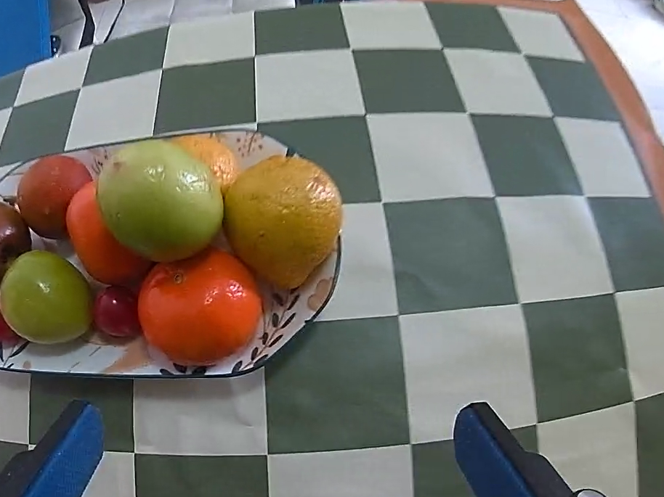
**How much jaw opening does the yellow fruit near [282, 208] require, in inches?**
It measures about 2.2 inches.

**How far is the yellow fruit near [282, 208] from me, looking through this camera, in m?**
The camera is 0.201 meters from the yellow fruit near [282, 208].

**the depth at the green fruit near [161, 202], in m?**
About 0.180 meters from the camera.

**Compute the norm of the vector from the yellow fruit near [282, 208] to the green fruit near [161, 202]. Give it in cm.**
Around 5.4 centimeters, point to point.

